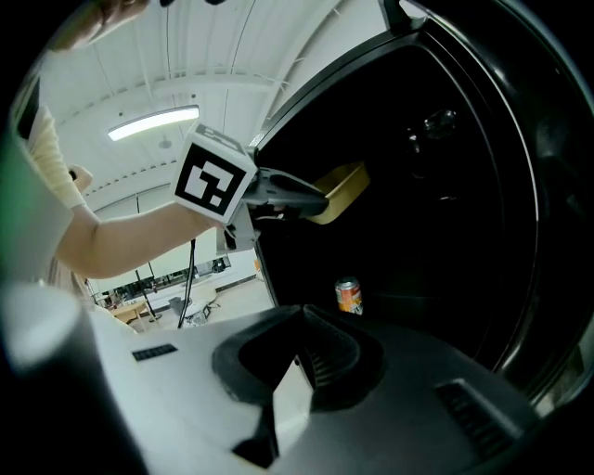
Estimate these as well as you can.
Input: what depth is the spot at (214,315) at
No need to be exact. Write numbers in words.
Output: One hundred fifty-eight centimetres.
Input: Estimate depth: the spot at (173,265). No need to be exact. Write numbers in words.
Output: Two hundred twenty centimetres.
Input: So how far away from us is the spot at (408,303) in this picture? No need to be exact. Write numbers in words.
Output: Thirty-five centimetres.
